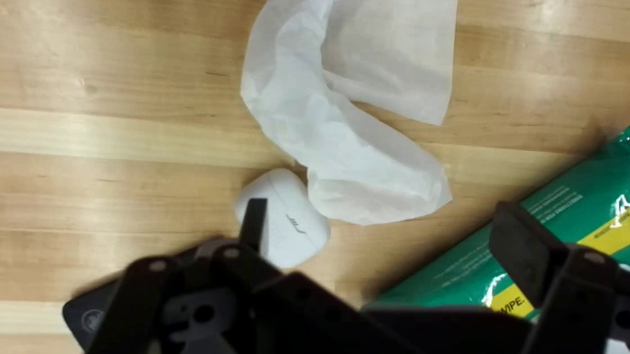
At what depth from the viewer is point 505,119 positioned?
0.940 ft

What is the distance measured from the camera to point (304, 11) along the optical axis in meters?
0.210

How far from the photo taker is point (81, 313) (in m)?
0.273

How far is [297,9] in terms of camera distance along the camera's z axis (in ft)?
0.691

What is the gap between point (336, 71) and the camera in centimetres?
25.9

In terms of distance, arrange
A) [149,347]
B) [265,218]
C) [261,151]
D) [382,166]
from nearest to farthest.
[149,347]
[265,218]
[382,166]
[261,151]

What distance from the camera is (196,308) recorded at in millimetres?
110

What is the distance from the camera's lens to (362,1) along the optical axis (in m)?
0.248

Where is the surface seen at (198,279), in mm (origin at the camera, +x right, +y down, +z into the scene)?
(-31, 28, 111)

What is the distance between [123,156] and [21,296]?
12.4 cm

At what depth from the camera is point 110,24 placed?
0.760 ft

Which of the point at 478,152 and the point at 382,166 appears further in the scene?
the point at 478,152

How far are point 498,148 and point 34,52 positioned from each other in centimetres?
29.8

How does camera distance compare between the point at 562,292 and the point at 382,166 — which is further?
the point at 382,166

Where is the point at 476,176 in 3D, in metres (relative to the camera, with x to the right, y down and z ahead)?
(0.115, 0.000, 0.297)

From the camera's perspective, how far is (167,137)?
256 mm

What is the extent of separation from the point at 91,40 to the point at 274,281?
0.207m

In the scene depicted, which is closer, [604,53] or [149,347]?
[149,347]

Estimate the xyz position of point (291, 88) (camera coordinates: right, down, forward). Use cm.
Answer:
(-1.2, -4.6, 21.4)

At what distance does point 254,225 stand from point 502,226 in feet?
0.300

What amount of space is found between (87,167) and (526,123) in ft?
0.958

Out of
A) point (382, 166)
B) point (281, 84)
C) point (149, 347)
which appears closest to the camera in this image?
point (149, 347)

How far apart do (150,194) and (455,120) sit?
0.682 ft
